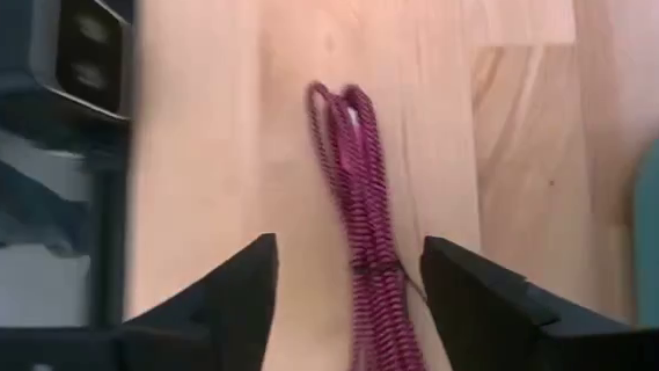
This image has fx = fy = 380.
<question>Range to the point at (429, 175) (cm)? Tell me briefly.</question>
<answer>It's roughly 15.2 centimeters from the lens.</answer>
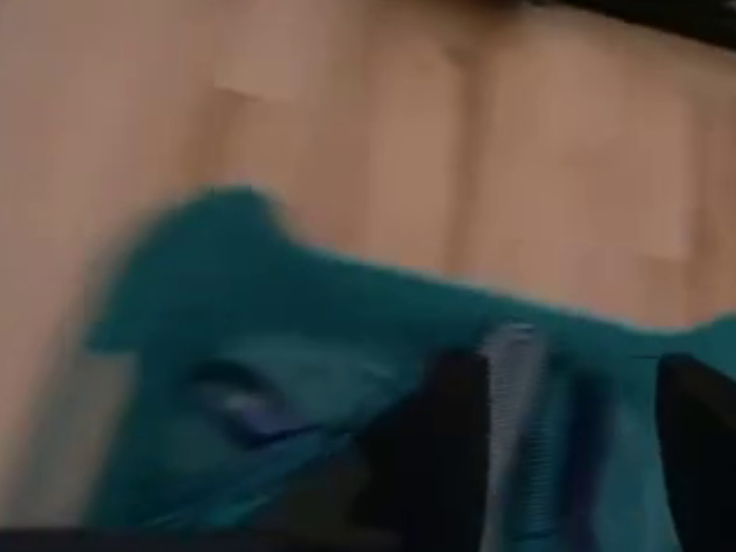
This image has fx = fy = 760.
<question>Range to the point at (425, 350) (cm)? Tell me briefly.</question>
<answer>It's roughly 35.9 centimeters from the lens.</answer>
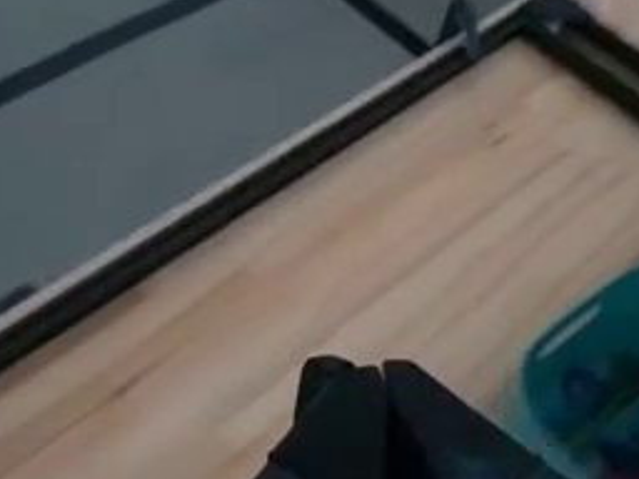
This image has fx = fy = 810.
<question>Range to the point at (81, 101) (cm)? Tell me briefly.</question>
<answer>It's roughly 183.8 centimeters from the lens.</answer>
